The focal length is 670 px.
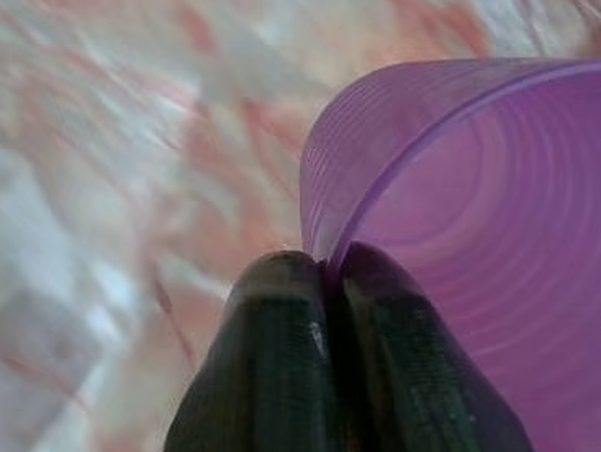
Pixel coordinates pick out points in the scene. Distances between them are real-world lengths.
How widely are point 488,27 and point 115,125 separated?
35.8 centimetres

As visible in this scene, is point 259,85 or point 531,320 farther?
point 259,85

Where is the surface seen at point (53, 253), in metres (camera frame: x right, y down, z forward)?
(-0.085, 0.009, 0.222)

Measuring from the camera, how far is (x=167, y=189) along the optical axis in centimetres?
26.2

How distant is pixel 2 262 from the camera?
209mm

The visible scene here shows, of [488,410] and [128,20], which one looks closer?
[488,410]

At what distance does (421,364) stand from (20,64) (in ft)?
0.708

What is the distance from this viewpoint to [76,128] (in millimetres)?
242

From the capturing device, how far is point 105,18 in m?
0.268

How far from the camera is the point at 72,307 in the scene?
22.0 centimetres

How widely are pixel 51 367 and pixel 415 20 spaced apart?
33.2cm

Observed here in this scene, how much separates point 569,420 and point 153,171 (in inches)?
7.05

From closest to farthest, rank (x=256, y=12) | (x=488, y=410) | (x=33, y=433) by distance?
(x=488, y=410)
(x=33, y=433)
(x=256, y=12)

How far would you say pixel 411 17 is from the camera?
440 millimetres

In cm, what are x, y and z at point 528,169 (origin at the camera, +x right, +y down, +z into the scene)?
(5.7, -1.4, 16.9)

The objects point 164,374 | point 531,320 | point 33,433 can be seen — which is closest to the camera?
point 531,320

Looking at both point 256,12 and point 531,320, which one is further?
point 256,12

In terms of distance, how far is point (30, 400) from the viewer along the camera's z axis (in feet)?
0.663

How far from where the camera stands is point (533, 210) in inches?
6.69

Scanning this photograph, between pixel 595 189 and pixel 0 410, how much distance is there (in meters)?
0.175

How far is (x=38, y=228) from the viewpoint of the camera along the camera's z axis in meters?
0.221

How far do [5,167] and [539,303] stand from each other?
17.2cm

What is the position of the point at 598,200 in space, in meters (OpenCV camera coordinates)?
(0.066, -0.006, 0.151)
